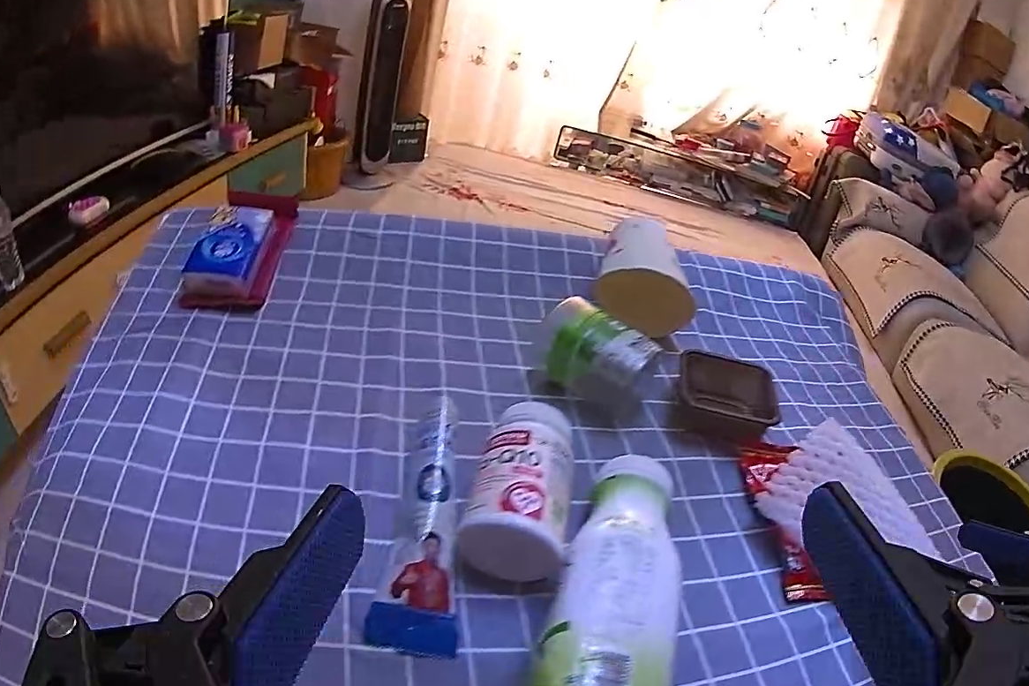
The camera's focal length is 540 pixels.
(1) Camera-relative depth: does the crushed green-labelled plastic bottle at (596, 350) move closer or farther to get to the red label?
Solution: closer
(2) Which way, left or right, should the flattened tube be dragged across the image to reach the green-and-white milk bottle at (604, 619)?
Solution: right
(3) To get the red label over to the dark plastic tray at (725, 394), would it have to go right or left in the image?
Solution: right
(4) Which way must the red wrapper move to reach the flattened tube, left or right?
Solution: left
(5) in the photo, does the green-and-white milk bottle at (604, 619) have to go down or up to get to the crushed green-labelled plastic bottle at (596, 350)?
Solution: up
